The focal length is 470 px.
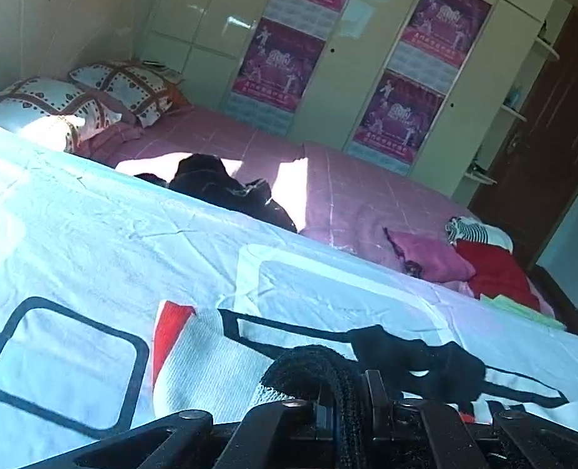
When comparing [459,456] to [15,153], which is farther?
[15,153]

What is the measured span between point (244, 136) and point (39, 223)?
164.1 cm

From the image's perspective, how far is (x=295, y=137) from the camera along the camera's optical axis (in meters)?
2.702

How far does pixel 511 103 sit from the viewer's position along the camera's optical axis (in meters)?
2.861

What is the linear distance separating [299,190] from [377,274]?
3.296 feet

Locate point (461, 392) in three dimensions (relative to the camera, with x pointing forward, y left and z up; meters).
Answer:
(0.413, -0.164, -0.153)

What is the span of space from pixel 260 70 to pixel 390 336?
233.5cm

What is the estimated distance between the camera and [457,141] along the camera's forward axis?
8.811 feet

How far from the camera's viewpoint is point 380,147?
271.6 centimetres

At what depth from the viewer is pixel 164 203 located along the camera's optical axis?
1.756ft

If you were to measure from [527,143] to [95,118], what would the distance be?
299.5 cm

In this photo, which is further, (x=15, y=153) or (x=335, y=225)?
(x=335, y=225)

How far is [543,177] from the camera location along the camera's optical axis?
321.8 cm

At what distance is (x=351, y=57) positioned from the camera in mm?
2489

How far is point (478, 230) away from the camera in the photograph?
166.7cm

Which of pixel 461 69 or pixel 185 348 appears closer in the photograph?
pixel 185 348

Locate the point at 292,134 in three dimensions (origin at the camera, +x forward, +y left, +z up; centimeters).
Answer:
(269.3, -1.1, 57.9)

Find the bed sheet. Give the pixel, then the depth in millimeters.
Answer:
[39, 236], 392 millimeters
